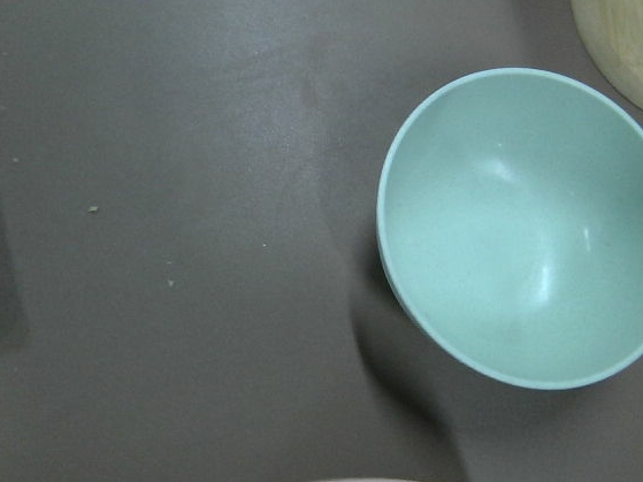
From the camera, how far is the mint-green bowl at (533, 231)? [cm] 27.0 cm
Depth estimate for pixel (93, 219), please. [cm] 25.2 cm
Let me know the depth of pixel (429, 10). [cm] 29.9 cm
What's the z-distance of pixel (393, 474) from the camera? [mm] 241 mm
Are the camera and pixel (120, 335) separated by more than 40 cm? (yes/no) no
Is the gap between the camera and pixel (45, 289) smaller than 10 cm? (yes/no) no
